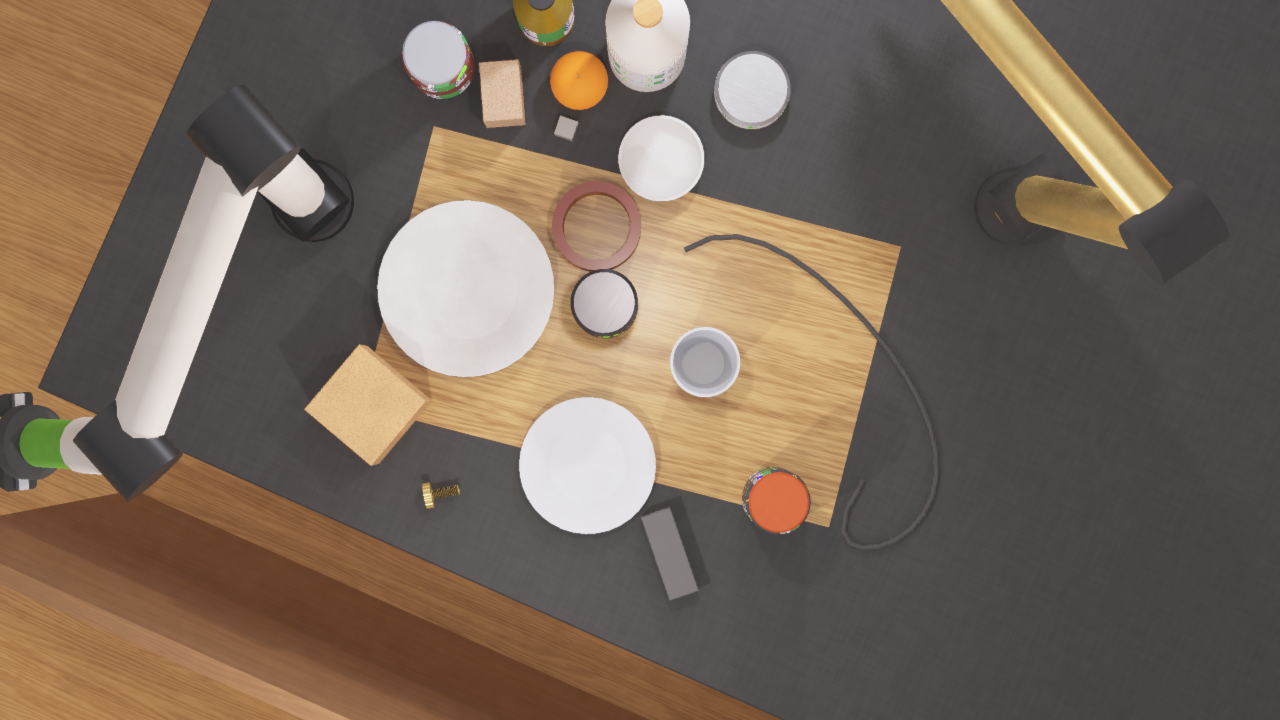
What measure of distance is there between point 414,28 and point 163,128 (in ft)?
1.091

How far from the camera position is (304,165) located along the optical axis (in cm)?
250.6

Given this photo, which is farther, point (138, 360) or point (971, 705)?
point (971, 705)

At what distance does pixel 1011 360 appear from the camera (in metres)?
2.812

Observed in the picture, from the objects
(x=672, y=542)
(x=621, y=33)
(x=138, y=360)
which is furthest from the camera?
(x=672, y=542)

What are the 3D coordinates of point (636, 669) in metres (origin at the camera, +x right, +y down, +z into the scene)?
(-0.005, 0.465, 3.732)

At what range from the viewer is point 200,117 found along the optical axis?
220.7 centimetres

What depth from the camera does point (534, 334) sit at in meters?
2.791

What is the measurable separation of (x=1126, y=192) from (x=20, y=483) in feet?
3.600

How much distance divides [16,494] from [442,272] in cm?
120.9

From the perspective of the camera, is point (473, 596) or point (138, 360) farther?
point (473, 596)

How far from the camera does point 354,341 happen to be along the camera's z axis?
9.223 ft

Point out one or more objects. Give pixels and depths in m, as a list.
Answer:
- plate [587,465]: 2.805 m
- bottle [647,41]: 2.547 m

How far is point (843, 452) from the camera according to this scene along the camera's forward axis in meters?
2.810

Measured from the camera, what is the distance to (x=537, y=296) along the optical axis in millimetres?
2797

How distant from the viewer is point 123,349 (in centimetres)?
281.1

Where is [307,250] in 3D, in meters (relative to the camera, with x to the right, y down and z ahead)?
(-0.377, -0.124, 2.813)

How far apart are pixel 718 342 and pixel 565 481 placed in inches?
9.23
